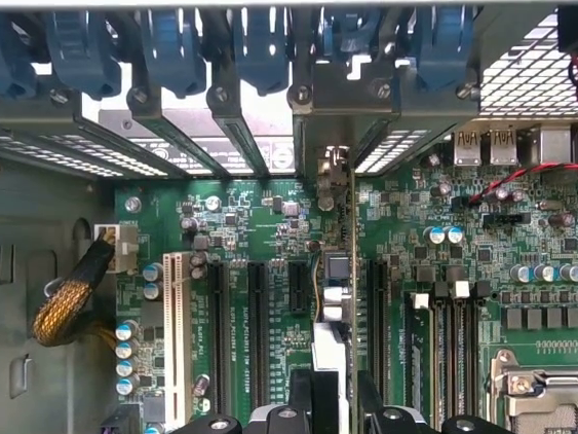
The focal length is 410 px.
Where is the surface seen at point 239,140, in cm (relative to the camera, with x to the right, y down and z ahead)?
(-1.6, -2.4, 13.0)

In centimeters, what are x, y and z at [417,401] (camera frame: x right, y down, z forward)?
(6.7, 9.6, 20.4)

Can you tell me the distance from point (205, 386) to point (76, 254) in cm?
9.1

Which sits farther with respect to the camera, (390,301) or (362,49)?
(390,301)

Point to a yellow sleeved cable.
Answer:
(70,299)

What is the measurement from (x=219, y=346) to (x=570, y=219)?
0.195 meters

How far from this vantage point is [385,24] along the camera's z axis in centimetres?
9.7

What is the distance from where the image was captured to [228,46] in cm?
9.8

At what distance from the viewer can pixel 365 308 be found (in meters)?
0.207

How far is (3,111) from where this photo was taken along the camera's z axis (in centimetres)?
10.4

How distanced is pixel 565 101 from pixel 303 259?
0.133 metres

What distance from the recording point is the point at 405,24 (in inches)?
3.78

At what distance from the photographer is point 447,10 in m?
0.085

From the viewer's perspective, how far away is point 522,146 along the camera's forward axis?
195mm

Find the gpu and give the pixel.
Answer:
[334,289]

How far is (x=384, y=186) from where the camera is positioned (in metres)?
0.211

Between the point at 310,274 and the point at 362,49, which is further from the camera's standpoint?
the point at 310,274

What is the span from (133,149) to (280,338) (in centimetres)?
12.0
